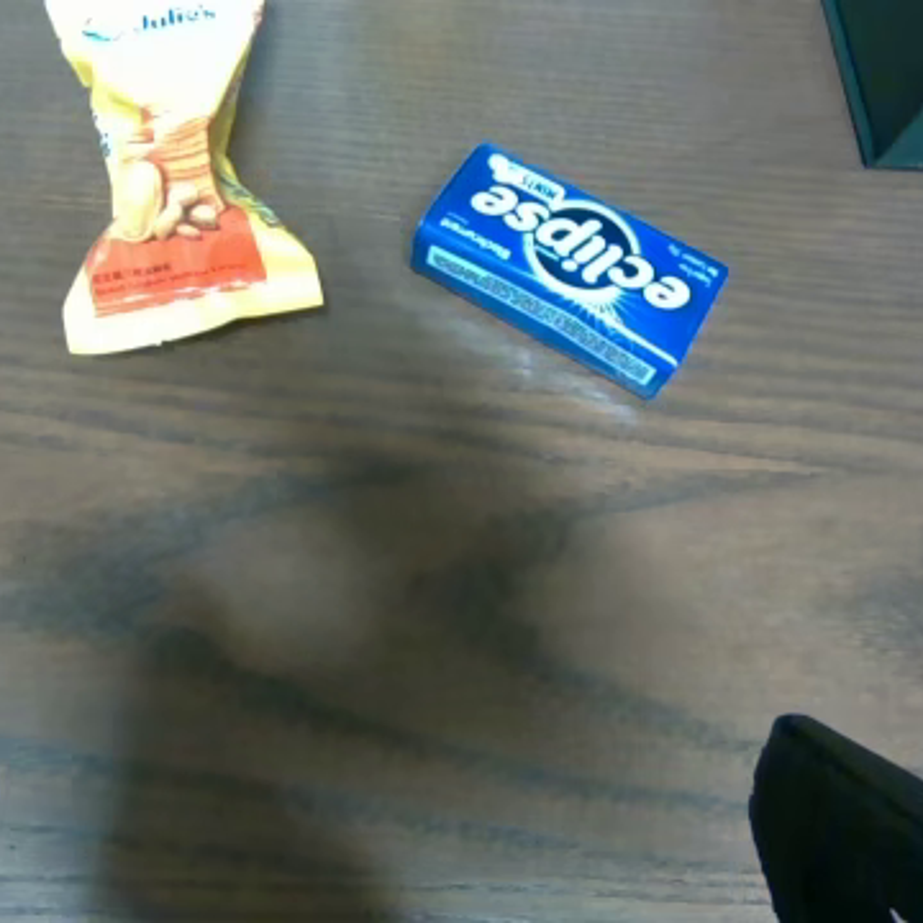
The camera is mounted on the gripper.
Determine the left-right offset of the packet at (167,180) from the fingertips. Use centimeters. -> left 5 centimetres
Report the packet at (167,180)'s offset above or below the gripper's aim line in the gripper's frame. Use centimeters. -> up 4 centimetres
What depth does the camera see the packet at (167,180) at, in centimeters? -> roughly 21 centimetres
